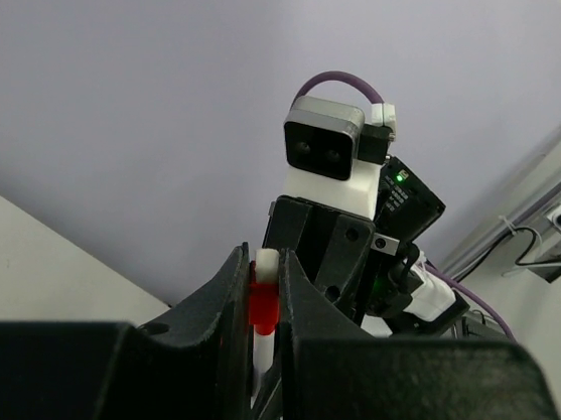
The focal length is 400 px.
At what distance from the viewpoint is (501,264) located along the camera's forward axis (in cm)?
77.6

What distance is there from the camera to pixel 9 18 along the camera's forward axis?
23.82 inches

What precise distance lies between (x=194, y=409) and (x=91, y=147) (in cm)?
72.1

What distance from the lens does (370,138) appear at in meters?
0.217

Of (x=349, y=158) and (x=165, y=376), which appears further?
(x=349, y=158)

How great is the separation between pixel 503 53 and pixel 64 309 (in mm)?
816

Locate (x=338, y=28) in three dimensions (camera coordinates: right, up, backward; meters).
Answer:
(0.094, 0.292, -0.630)

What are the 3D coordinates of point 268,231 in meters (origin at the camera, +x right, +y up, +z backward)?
(-0.007, -0.012, -0.223)

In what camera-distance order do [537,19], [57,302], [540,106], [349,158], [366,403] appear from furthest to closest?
[540,106], [537,19], [57,302], [349,158], [366,403]

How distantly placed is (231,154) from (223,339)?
2.127 ft

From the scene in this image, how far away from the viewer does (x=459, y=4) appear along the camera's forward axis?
2.051 feet

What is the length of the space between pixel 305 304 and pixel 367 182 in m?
0.153

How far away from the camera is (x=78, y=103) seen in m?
0.655

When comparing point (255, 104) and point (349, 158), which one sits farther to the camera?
point (255, 104)

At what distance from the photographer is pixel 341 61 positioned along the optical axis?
25.59 inches

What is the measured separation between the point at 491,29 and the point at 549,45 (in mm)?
110

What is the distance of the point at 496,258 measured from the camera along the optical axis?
0.765 meters

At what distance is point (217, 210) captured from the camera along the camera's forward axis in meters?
0.735

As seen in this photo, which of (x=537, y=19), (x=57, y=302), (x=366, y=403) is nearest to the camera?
(x=366, y=403)

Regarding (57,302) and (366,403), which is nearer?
(366,403)

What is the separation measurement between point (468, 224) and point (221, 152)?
506mm

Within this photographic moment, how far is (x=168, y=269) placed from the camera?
77.8 centimetres

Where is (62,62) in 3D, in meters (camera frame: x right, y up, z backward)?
(-0.350, 0.237, -0.631)
